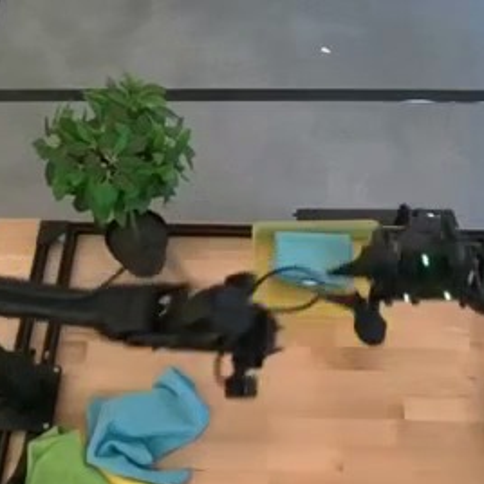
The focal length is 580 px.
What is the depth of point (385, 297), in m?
0.847
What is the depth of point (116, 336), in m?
0.703
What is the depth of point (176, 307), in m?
0.716
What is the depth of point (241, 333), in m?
0.768
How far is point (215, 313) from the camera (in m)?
0.684
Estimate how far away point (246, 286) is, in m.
0.815
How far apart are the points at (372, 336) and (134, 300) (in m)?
0.339
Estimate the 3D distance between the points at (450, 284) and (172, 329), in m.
0.385
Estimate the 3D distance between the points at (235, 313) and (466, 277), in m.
0.313
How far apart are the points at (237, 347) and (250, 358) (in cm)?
4.7
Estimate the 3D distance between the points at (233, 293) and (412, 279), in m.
0.272
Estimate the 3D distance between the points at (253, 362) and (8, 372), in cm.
38.8
